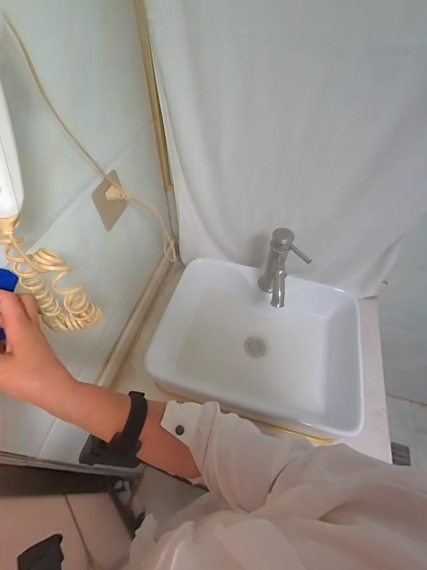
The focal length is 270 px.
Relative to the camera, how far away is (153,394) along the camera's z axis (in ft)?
2.230

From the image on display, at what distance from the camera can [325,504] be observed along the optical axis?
0.684 ft

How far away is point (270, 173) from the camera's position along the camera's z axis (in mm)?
622

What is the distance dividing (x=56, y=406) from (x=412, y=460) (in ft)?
5.077

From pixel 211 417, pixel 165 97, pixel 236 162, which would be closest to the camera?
pixel 211 417

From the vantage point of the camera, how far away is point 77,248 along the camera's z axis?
18.91 inches

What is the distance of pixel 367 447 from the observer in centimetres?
62.0

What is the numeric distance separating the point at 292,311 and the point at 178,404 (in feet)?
1.563

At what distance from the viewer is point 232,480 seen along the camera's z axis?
29.3 cm

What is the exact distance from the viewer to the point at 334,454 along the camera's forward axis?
24.7cm

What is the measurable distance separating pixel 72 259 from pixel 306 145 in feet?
1.695

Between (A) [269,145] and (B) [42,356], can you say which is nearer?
(B) [42,356]

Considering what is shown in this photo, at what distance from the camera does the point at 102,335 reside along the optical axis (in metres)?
0.611

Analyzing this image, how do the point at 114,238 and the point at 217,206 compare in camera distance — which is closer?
the point at 114,238

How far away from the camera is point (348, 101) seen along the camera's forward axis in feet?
1.565

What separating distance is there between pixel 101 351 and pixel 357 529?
563mm

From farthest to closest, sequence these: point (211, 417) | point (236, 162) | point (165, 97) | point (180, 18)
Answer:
1. point (236, 162)
2. point (165, 97)
3. point (180, 18)
4. point (211, 417)

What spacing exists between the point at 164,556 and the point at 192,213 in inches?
27.16

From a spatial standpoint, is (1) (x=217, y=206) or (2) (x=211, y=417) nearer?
(2) (x=211, y=417)

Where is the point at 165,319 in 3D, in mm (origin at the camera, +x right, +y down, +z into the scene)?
(-122, 88, 676)

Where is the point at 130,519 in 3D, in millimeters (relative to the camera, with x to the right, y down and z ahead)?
(-337, 956, 1084)

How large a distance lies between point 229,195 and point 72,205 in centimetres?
38.9

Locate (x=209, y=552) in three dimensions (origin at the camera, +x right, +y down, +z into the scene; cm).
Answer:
(-0.3, 22.0, 21.8)
